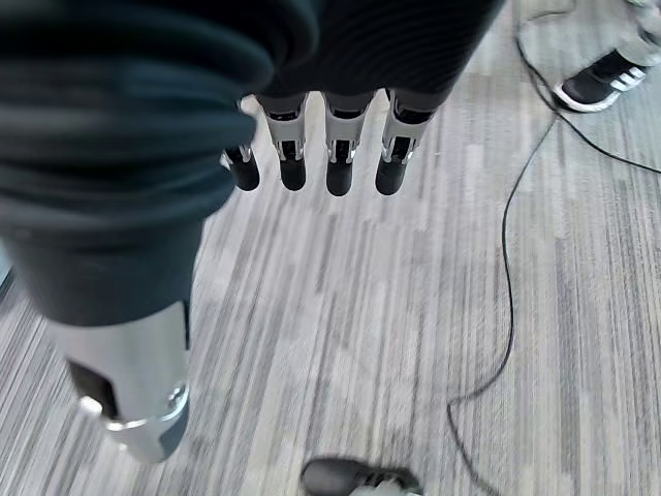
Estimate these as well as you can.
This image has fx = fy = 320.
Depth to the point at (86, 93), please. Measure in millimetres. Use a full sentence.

The point at (86, 93) appears at a camera distance of 42 mm.

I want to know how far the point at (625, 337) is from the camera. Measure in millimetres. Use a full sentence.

The point at (625, 337) sits 556 mm from the camera.

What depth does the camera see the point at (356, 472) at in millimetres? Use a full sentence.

In this image, the depth of the point at (356, 472) is roughly 514 mm.

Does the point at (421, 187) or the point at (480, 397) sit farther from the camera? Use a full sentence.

Out of the point at (421, 187) and the point at (480, 397), the one further from the camera is the point at (421, 187).

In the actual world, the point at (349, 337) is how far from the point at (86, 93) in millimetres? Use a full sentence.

The point at (349, 337) and the point at (86, 93) are 583 mm apart.

